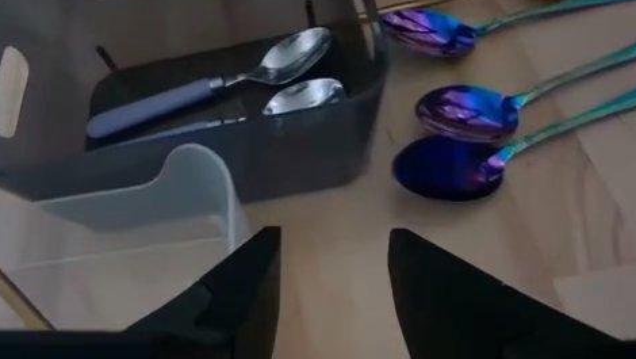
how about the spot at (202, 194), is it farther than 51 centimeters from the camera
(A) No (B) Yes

(A) No

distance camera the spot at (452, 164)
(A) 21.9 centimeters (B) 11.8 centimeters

(A) 21.9 centimeters

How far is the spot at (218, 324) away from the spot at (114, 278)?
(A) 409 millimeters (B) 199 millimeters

(B) 199 millimeters

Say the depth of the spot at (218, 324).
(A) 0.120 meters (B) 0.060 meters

(B) 0.060 meters

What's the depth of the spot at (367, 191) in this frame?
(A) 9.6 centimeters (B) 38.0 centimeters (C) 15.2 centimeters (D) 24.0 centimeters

(D) 24.0 centimeters

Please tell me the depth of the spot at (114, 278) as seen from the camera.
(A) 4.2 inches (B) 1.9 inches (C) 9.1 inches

(C) 9.1 inches

